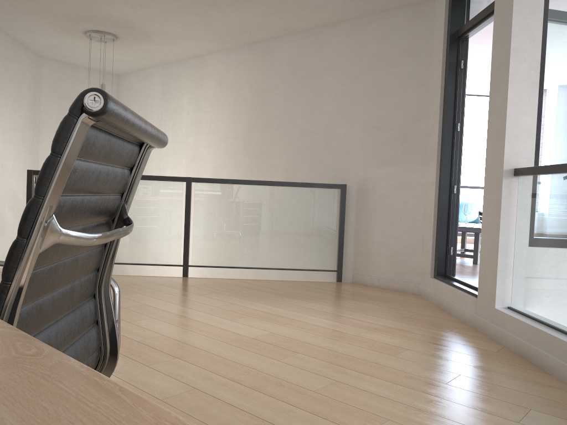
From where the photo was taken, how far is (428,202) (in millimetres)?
4424

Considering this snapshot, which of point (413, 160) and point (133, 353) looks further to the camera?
point (413, 160)

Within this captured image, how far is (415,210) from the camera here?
15.0 ft

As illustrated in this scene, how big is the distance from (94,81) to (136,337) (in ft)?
19.7

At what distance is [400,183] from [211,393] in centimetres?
313

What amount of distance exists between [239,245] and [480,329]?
2469mm

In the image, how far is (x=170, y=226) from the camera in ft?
16.1

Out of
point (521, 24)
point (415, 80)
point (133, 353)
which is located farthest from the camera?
point (415, 80)

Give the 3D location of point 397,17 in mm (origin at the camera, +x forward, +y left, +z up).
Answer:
(4706, -1090, 1871)

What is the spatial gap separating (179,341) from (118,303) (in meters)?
1.78

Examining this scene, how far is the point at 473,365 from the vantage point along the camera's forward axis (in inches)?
103

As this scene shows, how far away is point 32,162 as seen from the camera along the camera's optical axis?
22.8ft

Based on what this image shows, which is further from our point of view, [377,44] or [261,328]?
[377,44]

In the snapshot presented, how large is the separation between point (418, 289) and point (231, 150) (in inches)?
117

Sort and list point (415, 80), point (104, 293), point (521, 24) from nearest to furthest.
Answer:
point (104, 293) < point (521, 24) < point (415, 80)

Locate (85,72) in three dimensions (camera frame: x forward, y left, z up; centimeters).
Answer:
(760, 306, 217)

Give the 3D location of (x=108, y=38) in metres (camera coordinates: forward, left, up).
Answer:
(5.95, 2.12, 2.11)

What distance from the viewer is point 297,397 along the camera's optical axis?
2103 millimetres

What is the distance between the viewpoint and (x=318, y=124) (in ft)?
17.5

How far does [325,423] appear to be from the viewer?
1.87 metres

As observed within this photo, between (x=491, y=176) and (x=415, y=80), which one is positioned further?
(x=415, y=80)

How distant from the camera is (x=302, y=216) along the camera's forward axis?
499cm

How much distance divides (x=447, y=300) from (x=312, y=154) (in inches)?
88.1
